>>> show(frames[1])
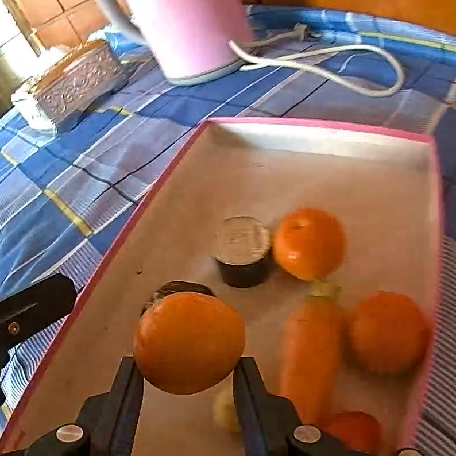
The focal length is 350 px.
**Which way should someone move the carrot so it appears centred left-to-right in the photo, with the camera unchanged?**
Left.

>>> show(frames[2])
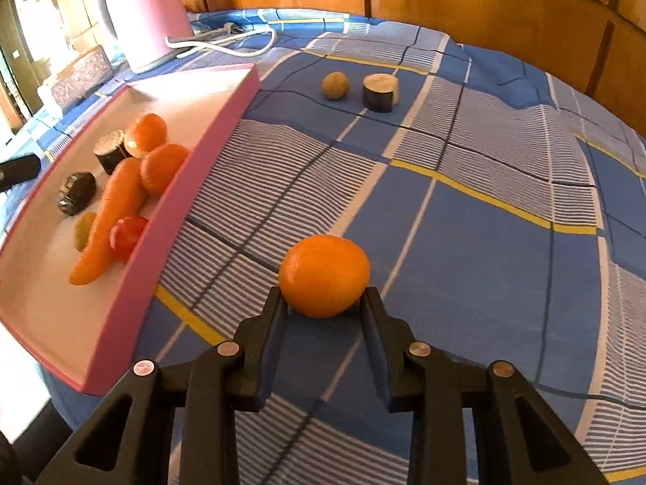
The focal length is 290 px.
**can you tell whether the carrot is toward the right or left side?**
Left.

